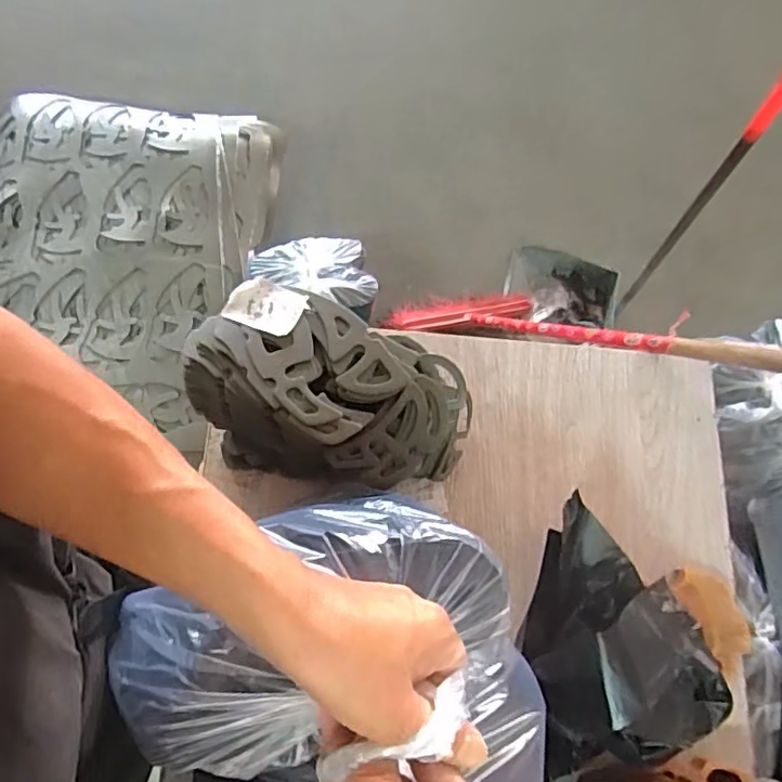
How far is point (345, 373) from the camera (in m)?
0.536
